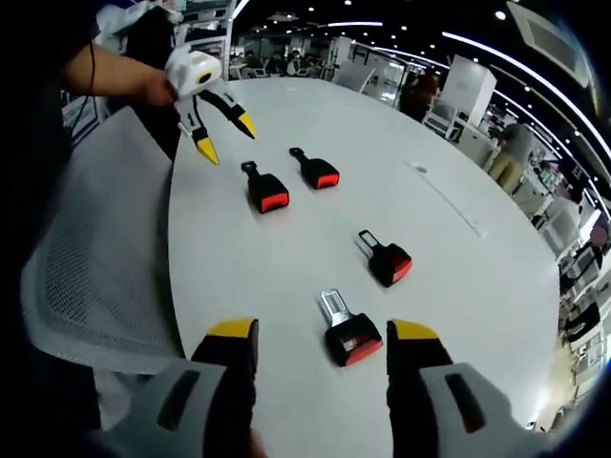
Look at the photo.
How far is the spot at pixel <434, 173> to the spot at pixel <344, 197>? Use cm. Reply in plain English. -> Measured in 3D, the distance from the spot at pixel <434, 173> to the spot at pixel <344, 197> is 35.5 cm.
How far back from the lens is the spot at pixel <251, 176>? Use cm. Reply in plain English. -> The range from the camera to the spot at pixel <251, 176> is 31.5 cm.
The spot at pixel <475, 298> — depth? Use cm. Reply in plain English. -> Seen from the camera, the spot at pixel <475, 298> lies at a depth of 24.8 cm.
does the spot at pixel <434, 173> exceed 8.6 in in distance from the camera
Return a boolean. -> True
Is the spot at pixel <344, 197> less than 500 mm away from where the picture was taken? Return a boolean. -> True
